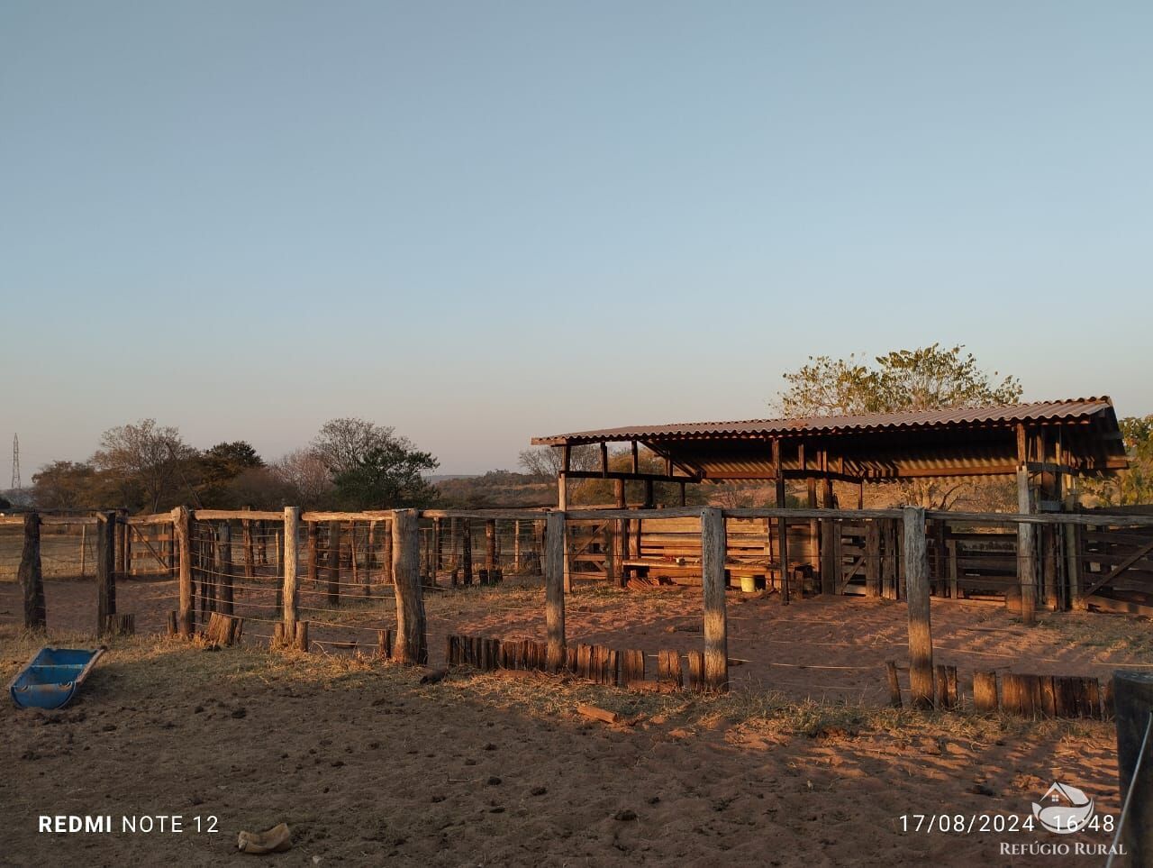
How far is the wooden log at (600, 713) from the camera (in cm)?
668.8
